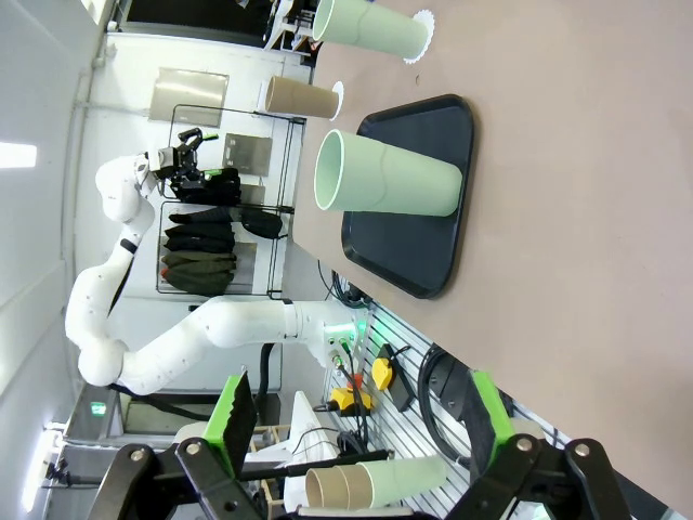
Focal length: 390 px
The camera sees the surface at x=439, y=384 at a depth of 68 cm.
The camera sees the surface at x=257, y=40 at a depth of 386 cm.
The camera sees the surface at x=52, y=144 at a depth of 280 cm.
